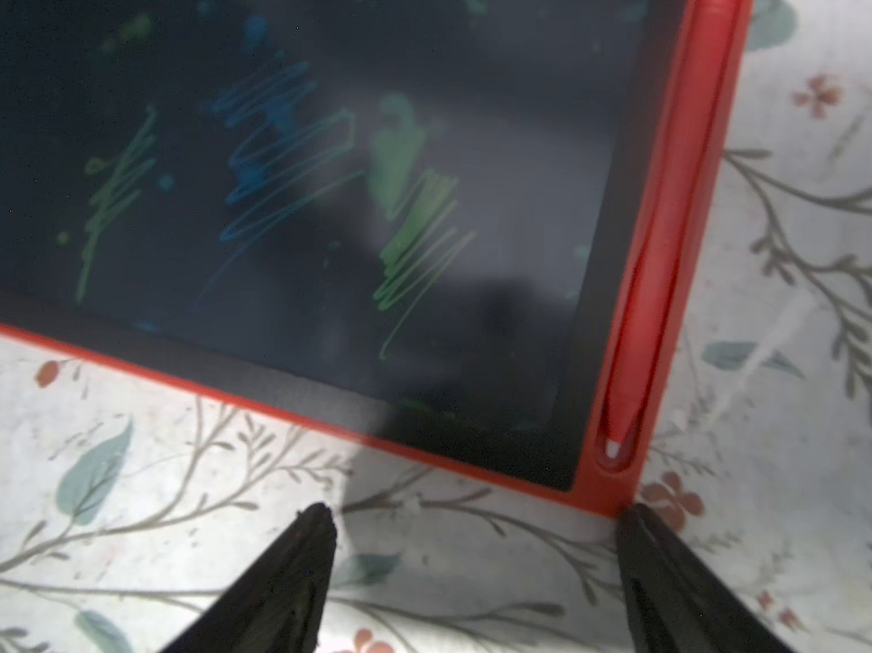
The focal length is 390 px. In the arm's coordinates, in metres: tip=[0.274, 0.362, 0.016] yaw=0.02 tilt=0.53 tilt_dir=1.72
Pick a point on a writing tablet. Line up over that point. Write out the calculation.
Writing tablet: pixel (328, 277)
Where the gripper would land: (484, 520)
Error right in the picture ≈ -0.040 m
Error up in the picture ≈ 0.057 m
Picture right, in the arm's axes = (cos(yaw), sin(yaw)) = (cos(0.02), sin(0.02)) = (1.000, 0.020)
Picture up, in the arm's axes = (-sin(yaw), cos(yaw)) = (-0.020, 1.000)
Move = error right × picture right + error up × picture up = -0.040 × (1.000, 0.020) + 0.057 × (-0.020, 1.000) = (-0.041, 0.056) m
New position = tip + move = (0.274, 0.362) + (-0.041, 0.056) = (0.233, 0.418) m
Length of the move = √((-0.041)² + 0.056²) = 0.069 m
Lined up before moving (within 0.02 m)? 0.069 ≥ 0.02, so no
